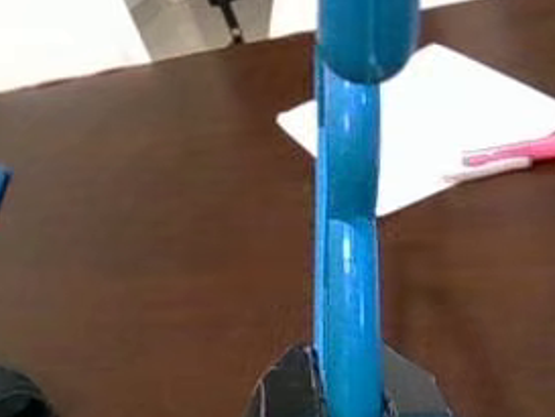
Which of the blue bar at x=348, y=251 and the surface at x=507, y=330 is at the greater distance from the camera? Answer in JSON.
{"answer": "surface at x=507, y=330"}
Which of the surface at x=525, y=216 and the surface at x=307, y=352 is at the greater distance from the camera? Answer in JSON.
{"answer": "surface at x=525, y=216"}
Which of the surface at x=346, y=293 and the surface at x=401, y=255 is at the greater distance from the camera? Answer in JSON.
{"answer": "surface at x=401, y=255"}
What depth would a depth sensor at the camera report for the surface at x=513, y=82? Give it in inches. Answer in JSON.
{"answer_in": 16.8}
How far into the scene is the surface at x=179, y=196, counting from the camera? Give it in inches. Answer in JSON.
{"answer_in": 17.7}
Could you tell me how far apart the surface at x=346, y=293 and the blue bar at x=348, y=251 really are? Give it in inches. Answer in JSON.
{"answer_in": 0.2}
